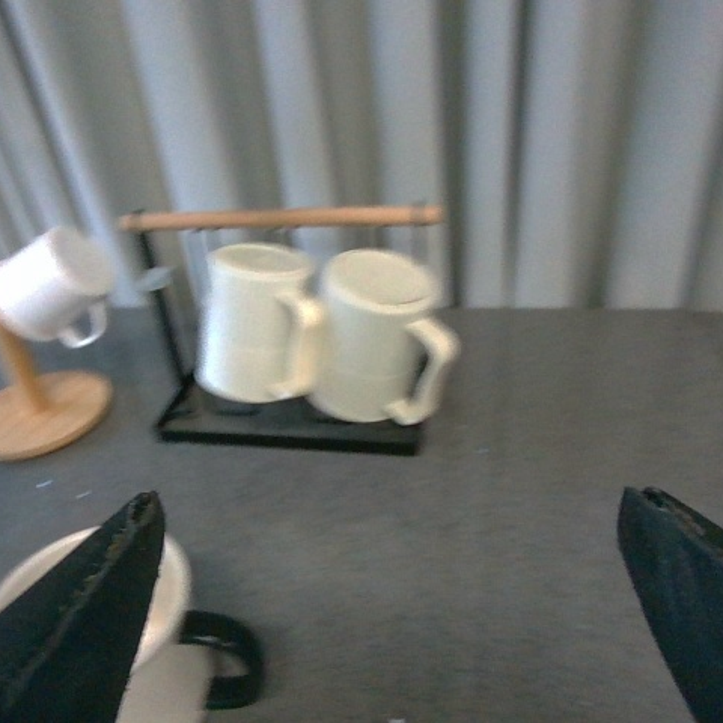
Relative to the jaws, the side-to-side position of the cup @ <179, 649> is 7.4 centimeters to the left.
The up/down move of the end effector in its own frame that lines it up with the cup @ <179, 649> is 18.0 centimeters down.
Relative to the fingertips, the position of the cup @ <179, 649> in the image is lower.
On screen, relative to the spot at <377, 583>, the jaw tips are higher.
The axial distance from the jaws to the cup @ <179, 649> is 9.7 centimeters.
